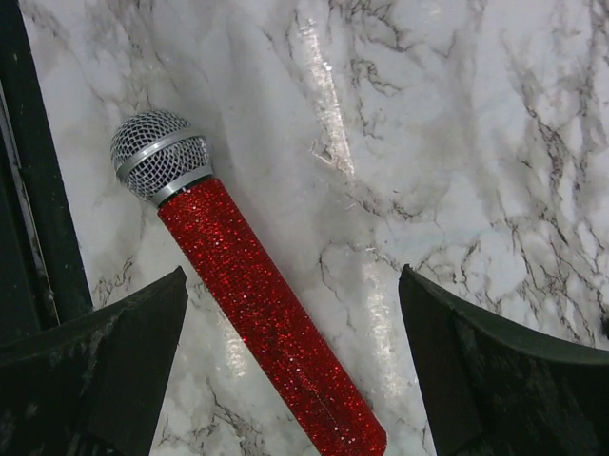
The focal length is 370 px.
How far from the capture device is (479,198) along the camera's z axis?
234 millimetres

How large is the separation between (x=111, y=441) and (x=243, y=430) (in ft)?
0.542

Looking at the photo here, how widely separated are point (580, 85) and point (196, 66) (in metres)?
0.239

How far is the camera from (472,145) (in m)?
0.232

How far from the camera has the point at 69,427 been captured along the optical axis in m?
0.077

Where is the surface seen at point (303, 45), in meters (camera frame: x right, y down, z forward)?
(-0.002, -0.113, 0.228)

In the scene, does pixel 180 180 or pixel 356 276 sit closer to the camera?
pixel 180 180

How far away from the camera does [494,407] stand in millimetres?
73

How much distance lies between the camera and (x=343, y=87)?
0.752ft

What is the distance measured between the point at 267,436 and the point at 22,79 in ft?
0.888

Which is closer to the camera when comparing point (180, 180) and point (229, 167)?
point (180, 180)

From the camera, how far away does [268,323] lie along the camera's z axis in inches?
7.75

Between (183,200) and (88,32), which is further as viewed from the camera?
(88,32)

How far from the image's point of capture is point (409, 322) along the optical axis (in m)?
0.136

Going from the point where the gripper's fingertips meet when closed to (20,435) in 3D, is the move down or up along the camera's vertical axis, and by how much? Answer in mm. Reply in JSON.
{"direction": "down", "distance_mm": 17}

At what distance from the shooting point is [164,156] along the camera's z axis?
0.601 ft

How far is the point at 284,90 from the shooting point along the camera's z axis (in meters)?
0.229

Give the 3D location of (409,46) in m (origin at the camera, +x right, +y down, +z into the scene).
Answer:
(0.063, -0.113, 0.228)

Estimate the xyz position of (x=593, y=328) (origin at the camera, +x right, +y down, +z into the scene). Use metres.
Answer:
(0.185, 0.064, 0.238)

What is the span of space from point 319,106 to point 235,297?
0.409ft

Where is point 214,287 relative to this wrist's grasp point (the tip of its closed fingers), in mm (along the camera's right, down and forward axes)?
(-43, 11, 49)

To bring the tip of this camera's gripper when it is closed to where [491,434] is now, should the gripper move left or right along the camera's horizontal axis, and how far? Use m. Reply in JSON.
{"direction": "right", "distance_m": 0.044}

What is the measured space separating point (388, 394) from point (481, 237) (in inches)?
4.61

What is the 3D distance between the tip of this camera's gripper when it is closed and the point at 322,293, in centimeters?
8.8

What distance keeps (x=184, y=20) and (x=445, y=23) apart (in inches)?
6.32
